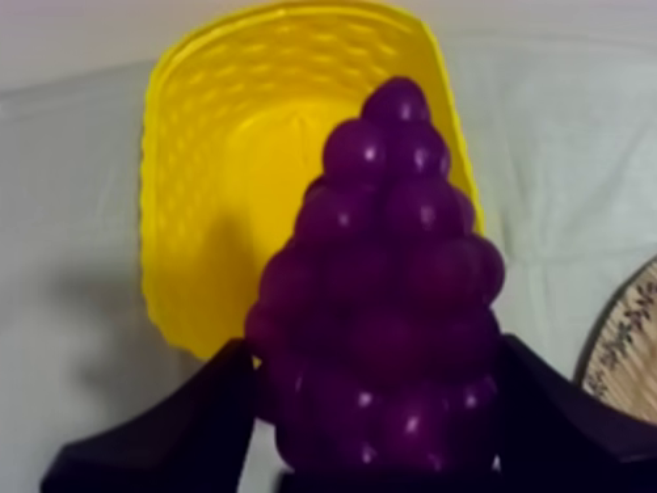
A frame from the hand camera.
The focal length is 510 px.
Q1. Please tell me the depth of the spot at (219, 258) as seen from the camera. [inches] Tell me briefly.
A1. The spot at (219, 258) sits about 14.6 inches away.

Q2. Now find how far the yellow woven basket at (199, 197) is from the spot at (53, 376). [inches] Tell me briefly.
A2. Approximately 7.8 inches.

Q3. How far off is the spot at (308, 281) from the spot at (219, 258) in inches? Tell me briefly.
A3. 10.3 inches

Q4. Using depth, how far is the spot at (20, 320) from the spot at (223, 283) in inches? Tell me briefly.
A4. Straight line: 7.9 inches.

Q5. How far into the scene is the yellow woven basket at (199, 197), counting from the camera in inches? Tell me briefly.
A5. Estimated at 14.4 inches.

